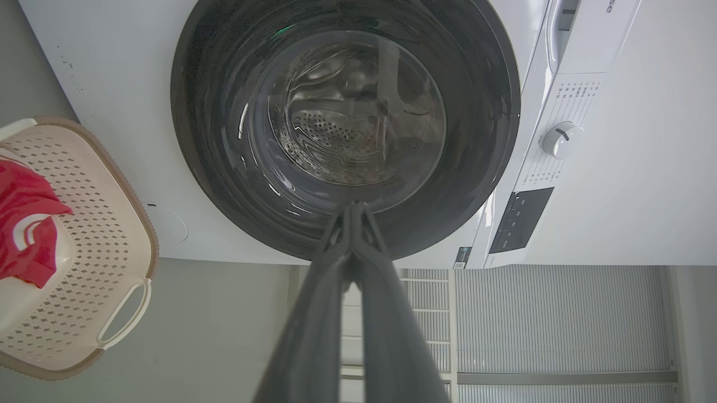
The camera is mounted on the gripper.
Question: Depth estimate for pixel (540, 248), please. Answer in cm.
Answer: 60.5

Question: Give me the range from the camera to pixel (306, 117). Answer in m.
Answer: 0.479

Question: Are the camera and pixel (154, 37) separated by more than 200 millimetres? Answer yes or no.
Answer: yes

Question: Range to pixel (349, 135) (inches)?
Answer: 19.2

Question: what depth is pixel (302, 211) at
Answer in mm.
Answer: 514

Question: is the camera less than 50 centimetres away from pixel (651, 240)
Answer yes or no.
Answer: no

